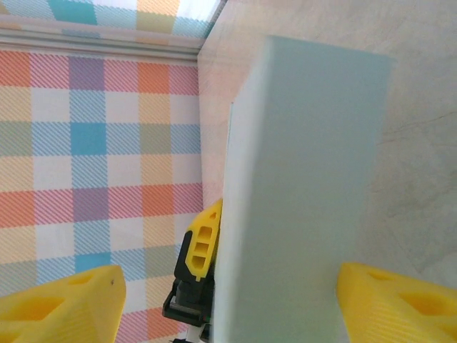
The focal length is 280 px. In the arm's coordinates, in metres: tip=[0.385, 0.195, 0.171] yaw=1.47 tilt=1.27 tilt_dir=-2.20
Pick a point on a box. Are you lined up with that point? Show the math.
Box: at (300, 199)
Going straight down, the gripper lands at: (256, 274)
Error right in the image ≈ 0.009 m
Error up in the image ≈ 0.025 m
Image right, in the arm's axes = (cos(yaw), sin(yaw)) = (cos(1.47), sin(1.47)) = (0.101, 0.995)
Image up, in the arm's axes = (-sin(yaw), cos(yaw)) = (-0.995, 0.101)
Move = error right × image right + error up × image up = 0.009 × (0.101, 0.995) + 0.025 × (-0.995, 0.101) = (-0.024, 0.011) m
New position = tip + move = (0.385, 0.195) + (-0.024, 0.011) = (0.361, 0.206) m
Length of the move = √((-0.024)² + 0.011²) = 0.026 m
Lined up (within 0.02 m)? 0.026 ≥ 0.02, so no
